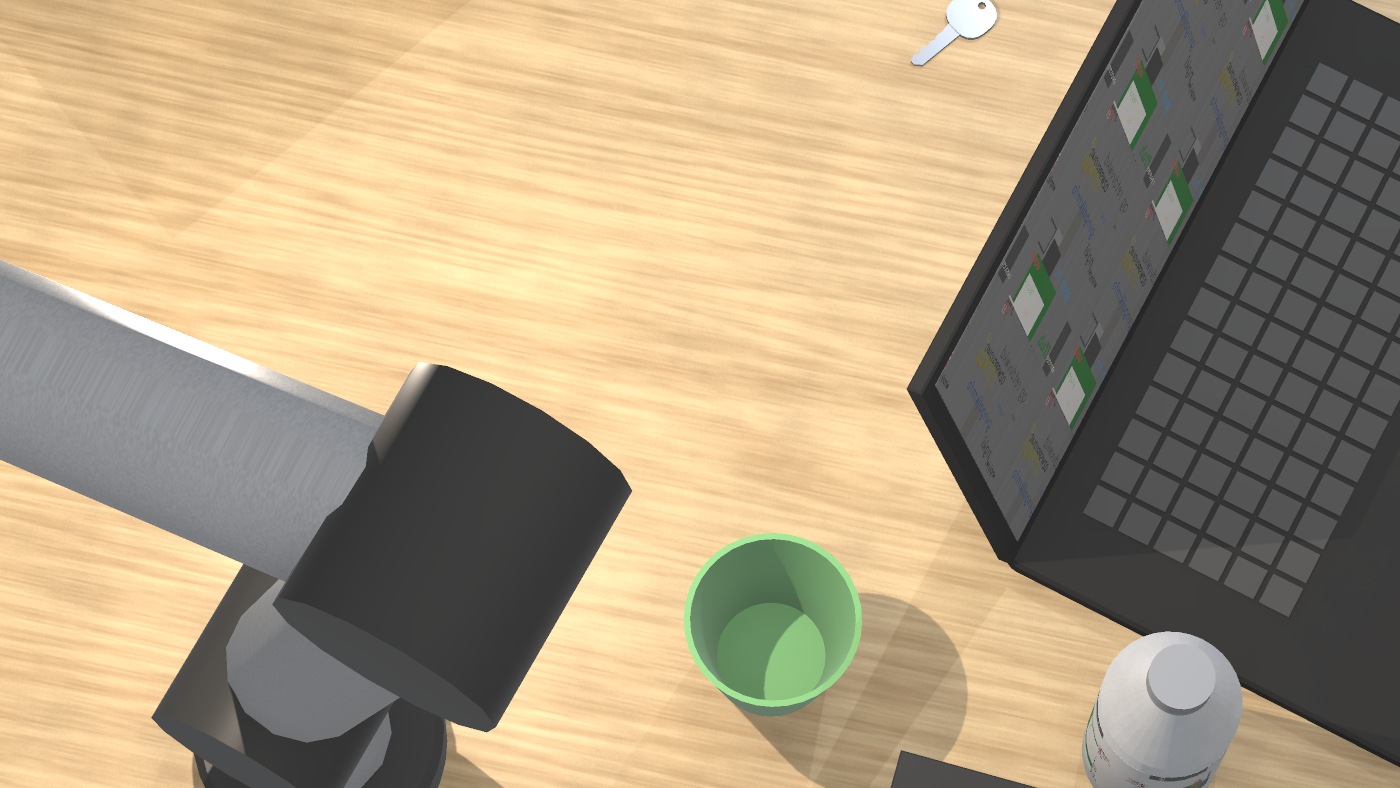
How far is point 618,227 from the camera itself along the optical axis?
2313mm

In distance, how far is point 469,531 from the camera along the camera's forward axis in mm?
1613

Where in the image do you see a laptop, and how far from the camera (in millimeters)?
[1203, 349], 2281 millimeters

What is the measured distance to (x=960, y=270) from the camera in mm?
2306

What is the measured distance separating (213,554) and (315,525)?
63.5cm

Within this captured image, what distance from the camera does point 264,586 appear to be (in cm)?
206.0

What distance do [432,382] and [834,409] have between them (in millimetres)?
667

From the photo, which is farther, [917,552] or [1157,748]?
[917,552]

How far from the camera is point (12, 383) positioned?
1694mm

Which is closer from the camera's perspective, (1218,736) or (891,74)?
(1218,736)

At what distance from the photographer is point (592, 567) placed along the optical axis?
2.264 metres

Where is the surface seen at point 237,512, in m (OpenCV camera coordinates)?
(-0.165, 0.042, 1.656)

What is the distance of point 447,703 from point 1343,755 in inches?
28.15

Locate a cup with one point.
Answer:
(772, 622)

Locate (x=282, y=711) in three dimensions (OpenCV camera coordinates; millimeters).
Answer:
(-177, 134, 1970)

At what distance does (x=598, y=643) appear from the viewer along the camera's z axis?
7.394 feet

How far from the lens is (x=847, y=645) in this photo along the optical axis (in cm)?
218.6

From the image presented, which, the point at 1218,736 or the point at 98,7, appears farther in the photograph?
the point at 98,7

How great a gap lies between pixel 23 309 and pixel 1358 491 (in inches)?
31.43
